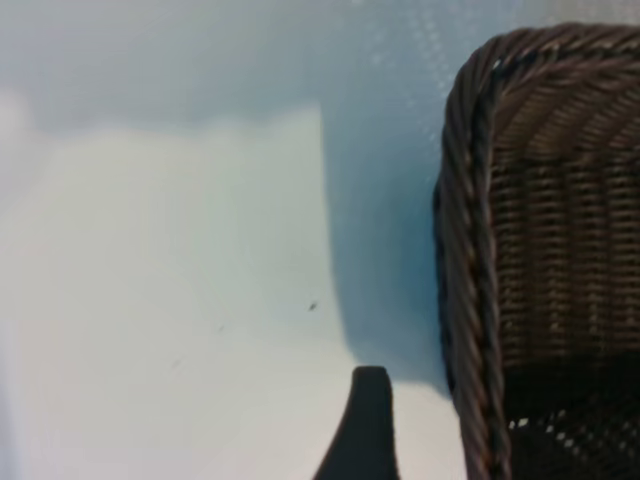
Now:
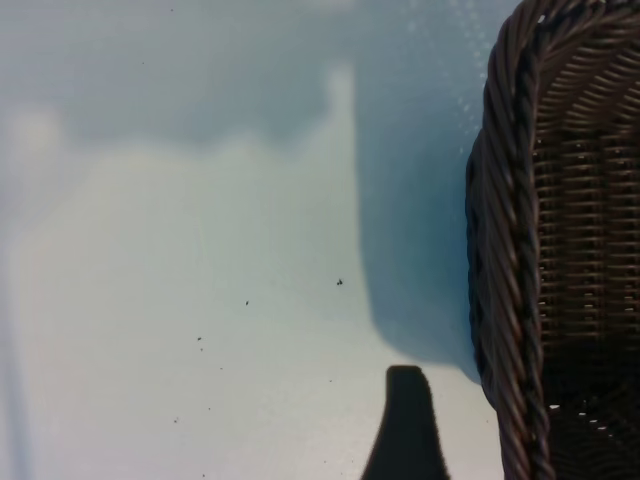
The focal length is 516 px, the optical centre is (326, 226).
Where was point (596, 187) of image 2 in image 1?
[559, 212]
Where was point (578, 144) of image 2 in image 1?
[541, 171]
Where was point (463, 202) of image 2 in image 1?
[432, 227]
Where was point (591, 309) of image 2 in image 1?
[557, 329]
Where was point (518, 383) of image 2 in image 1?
[480, 409]
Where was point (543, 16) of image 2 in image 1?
[498, 61]
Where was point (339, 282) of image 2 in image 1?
[312, 306]
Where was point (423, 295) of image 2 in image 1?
[395, 318]
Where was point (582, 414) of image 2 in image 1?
[549, 430]
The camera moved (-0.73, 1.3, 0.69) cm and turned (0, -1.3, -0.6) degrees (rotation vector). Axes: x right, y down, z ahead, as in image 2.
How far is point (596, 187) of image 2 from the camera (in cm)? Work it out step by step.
Match in image 1: (559, 212)
Lens distortion: small
Corrected for the turn = (559, 212) rotated by (0, 1.3, 0.6) degrees = (573, 214)
Disparity in y = 214 − 187 = 27 px
Pixels from centre = 214 − 226 = -12 px
Depth = (focal length × move down − pixels from centre × move ahead) / disparity = (516 × 1.3 − (-12) × 0.69) / 27 = (670.8 − (-8.28)) / 27 = 679.08 / 27 = 25.2 cm
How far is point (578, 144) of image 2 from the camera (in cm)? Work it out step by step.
Match in image 1: (541, 171)
Lens distortion: small
Corrected for the turn = (541, 171) rotated by (0, 1.3, 0.6) degrees = (555, 173)
Disparity in y = 173 − 144 = 29 px
Pixels from centre = 173 − 226 = -53 px
Depth = (focal length × move down − pixels from centre × move ahead) / disparity = (516 × 1.3 − (-53) × 0.69) / 29 = (670.8 − (-36.57)) / 29 = 707.37 / 29 = 24.4 cm
